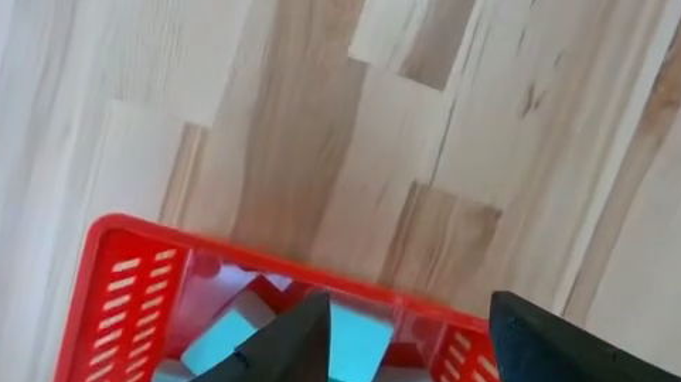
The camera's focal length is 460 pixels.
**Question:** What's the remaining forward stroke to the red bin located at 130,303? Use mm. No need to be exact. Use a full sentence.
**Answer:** The axial distance from the jaws to the red bin located at 130,303 is 53 mm.

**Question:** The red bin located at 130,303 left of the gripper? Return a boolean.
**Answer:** True

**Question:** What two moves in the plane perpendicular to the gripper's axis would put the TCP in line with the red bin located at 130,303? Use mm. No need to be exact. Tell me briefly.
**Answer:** Go 100 mm to the left and 26 mm down.

